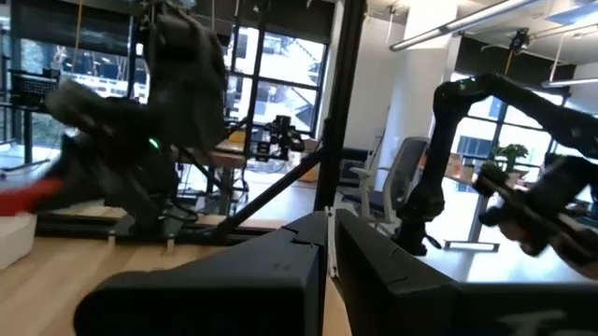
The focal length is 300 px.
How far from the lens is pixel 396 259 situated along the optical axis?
68mm

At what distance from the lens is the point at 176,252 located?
58.2cm

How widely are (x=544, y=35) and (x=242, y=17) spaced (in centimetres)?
450.9

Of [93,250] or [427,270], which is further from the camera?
[93,250]

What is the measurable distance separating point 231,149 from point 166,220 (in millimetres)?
1439

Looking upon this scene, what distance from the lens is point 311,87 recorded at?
15.321 feet

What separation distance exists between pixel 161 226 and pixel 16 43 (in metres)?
4.47

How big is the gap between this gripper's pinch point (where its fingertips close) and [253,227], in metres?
0.62

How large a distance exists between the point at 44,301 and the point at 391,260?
51.4cm

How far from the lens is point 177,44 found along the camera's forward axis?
330 millimetres

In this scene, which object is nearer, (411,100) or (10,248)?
(10,248)

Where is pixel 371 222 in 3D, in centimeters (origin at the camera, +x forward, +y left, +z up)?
(238.7, -54.6, -40.8)

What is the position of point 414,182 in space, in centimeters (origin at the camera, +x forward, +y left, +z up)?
(259.4, -96.3, -10.0)

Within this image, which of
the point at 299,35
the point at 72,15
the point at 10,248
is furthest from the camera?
the point at 299,35

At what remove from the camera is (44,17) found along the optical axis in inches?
139.54

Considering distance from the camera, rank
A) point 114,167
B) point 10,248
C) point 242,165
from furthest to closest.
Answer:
point 242,165 > point 10,248 > point 114,167

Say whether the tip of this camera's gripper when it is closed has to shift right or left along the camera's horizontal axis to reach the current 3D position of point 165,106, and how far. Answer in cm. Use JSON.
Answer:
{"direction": "left", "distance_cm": 15.5}

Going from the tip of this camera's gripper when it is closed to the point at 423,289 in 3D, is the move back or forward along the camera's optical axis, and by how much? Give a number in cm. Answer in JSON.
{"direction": "back", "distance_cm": 6.6}

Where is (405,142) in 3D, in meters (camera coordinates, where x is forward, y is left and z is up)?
(2.385, -0.819, 0.225)

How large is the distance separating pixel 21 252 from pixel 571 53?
6513 mm

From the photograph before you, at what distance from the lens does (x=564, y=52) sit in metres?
4.67

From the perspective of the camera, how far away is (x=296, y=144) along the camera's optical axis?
1917 mm

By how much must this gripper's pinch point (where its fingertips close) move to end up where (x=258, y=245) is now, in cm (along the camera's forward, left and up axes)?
(-3.7, 2.1, 0.1)

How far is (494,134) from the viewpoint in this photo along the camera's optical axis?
15.113 feet

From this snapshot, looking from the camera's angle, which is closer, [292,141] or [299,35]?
[292,141]

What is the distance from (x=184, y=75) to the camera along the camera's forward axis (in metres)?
0.33

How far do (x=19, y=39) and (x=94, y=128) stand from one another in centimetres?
470.4
